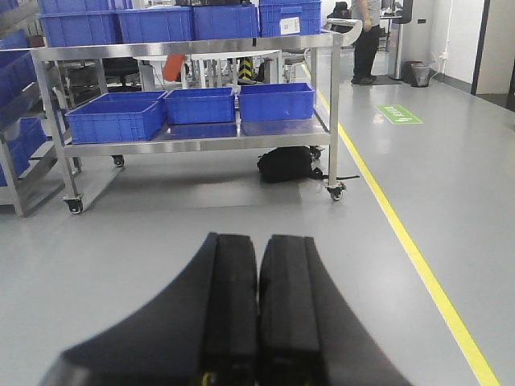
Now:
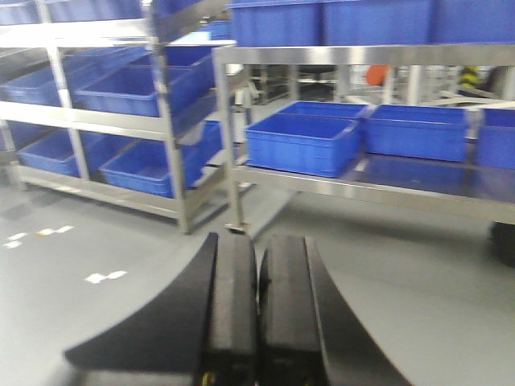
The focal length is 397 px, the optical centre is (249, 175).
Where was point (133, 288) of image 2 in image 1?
[143, 263]
